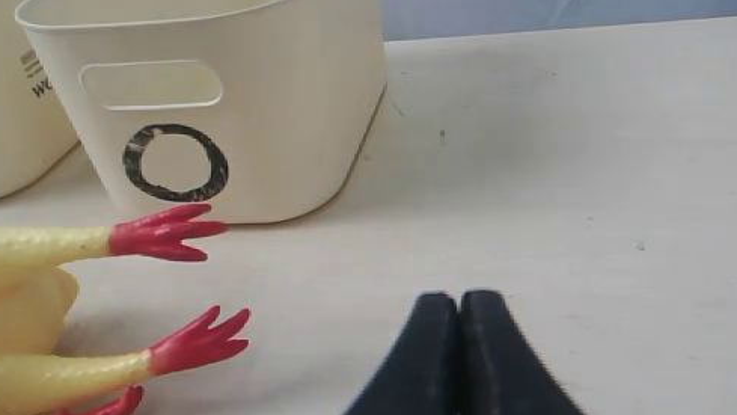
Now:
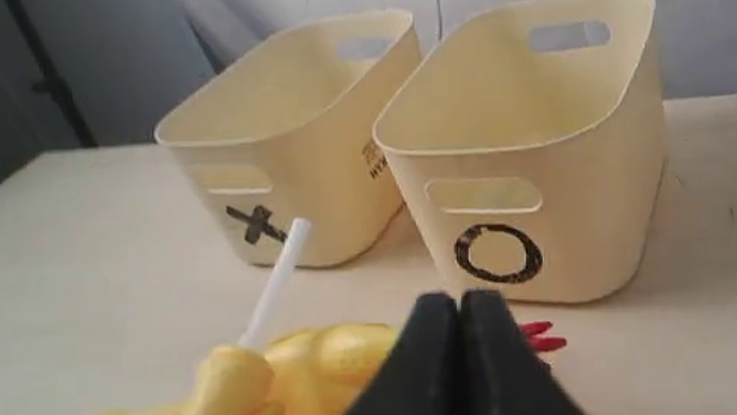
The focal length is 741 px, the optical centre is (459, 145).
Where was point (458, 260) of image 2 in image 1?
[129, 174]
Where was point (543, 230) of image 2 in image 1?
[226, 129]
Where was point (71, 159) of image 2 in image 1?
out of view
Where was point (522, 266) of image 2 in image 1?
[206, 178]
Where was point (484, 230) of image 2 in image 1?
[157, 132]
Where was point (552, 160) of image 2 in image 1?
[232, 36]
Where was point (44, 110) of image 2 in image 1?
out of view
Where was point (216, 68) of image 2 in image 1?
out of view
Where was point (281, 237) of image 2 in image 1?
out of view
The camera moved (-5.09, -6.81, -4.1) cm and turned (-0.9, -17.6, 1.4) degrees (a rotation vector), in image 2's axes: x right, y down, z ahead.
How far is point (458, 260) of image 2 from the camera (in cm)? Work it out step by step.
In image 1: (129, 174)
Lens distortion: small
With the camera's turn undone = (129, 174) rotated by (0.9, 17.6, -1.4) degrees = (376, 165)
Shift in y = 165 - 260 = -95 px
Pixels from centre = 165 - 145 = 20 px
Depth = (focal length * move down - pixels from centre * move ahead) / shift = (741 * (-6.81) - 20 * (-4.1)) / (-95) = (-5046.21 - (-82)) / (-95) = -4964.21 / (-95) = 52.3 cm
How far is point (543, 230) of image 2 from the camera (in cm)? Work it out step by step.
In image 1: (226, 129)
Lens distortion: small
With the camera's turn undone = (226, 129) rotated by (0.9, 17.6, -1.4) degrees = (460, 121)
Shift in y = 121 - 230 = -109 px
Pixels from centre = 121 - 145 = -24 px
Depth = (focal length * move down - pixels from centre * move ahead) / shift = (741 * (-6.81) - (-24) * (-4.1)) / (-109) = (-5046.21 - 98.4) / (-109) = -5144.61 / (-109) = 47.2 cm
